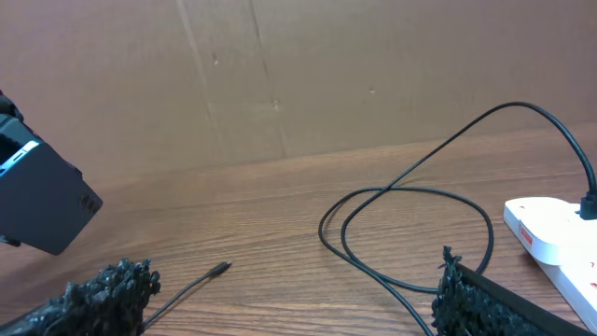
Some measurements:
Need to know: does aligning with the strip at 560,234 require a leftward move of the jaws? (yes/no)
no
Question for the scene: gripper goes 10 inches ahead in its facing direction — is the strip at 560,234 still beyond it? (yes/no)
no
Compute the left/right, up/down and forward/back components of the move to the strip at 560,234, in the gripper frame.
right by 9.0 inches, down by 3.5 inches, forward by 5.6 inches
